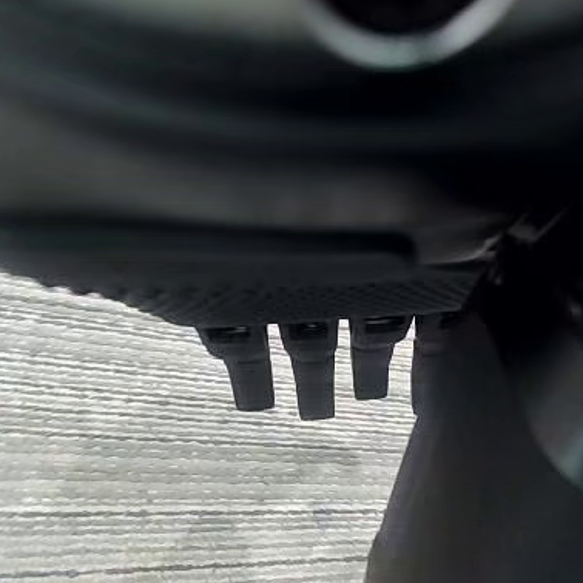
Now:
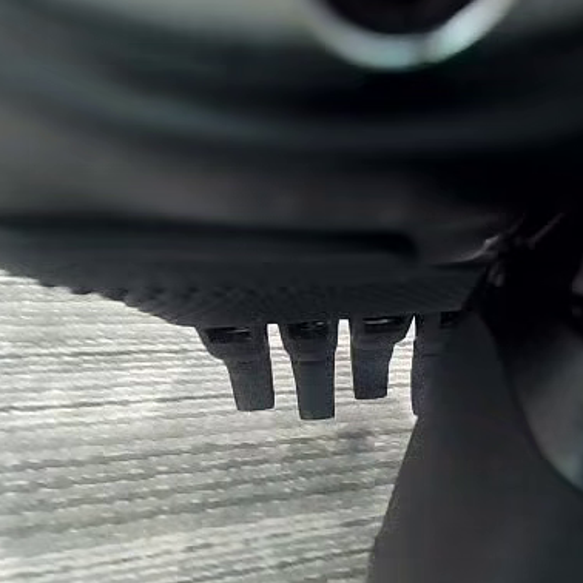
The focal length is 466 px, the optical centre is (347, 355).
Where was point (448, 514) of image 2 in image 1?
on the gripper
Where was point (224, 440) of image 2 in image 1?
out of view
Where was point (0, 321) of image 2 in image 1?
out of view
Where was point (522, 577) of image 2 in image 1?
on the gripper
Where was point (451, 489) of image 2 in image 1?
on the gripper
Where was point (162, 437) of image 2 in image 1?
out of view
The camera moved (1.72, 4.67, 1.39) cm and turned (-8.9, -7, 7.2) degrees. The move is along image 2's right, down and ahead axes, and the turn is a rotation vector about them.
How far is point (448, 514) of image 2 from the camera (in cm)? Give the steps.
Match in image 1: it moves with the camera, so can't triangulate
Depth ≈ 7.2 cm
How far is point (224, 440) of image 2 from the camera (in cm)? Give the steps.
Match in image 1: out of view, so can't triangulate
Depth ≈ 19.0 cm
